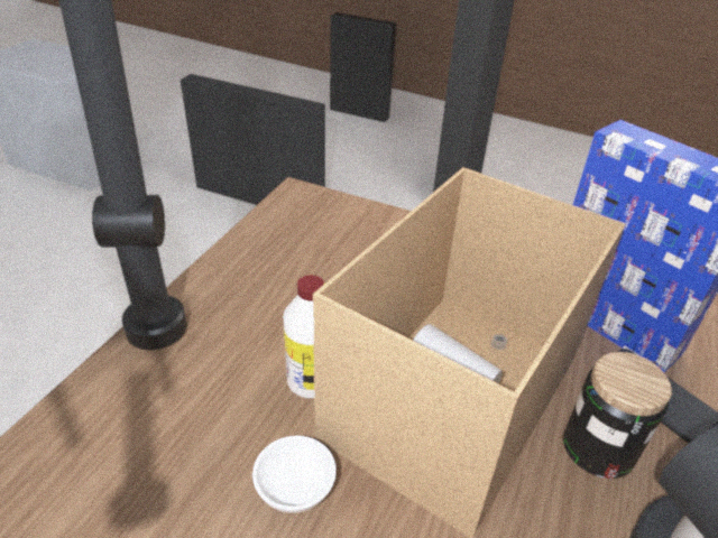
Comparing how far the jar at (616, 414) and point (482, 99) are from the camera, the farther is point (482, 99).
From the viewpoint of this photo, the box at (655, 239) is 0.71 m away.
The bowl at (294, 474) sits 0.64 m from the camera.
Point (471, 409) sits 0.49 m from the camera.
The distance between the lens and point (659, 249) is 0.71 m.
Out of point (137, 293) and point (397, 368), closest to the camera is point (397, 368).
